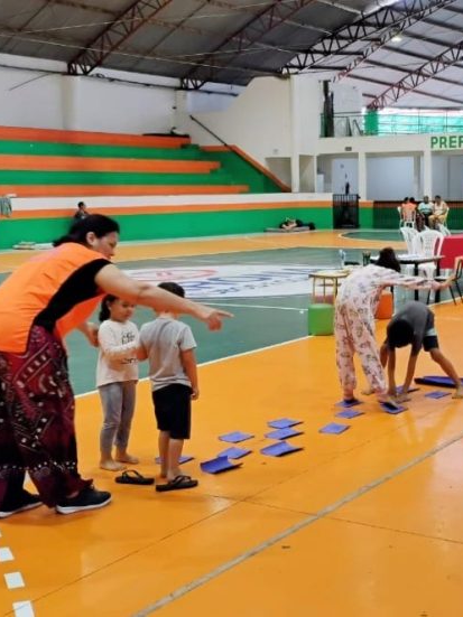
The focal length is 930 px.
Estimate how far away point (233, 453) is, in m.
5.89
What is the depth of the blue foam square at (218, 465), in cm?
561.3
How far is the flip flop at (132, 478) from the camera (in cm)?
535.9
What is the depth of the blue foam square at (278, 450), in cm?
597.7
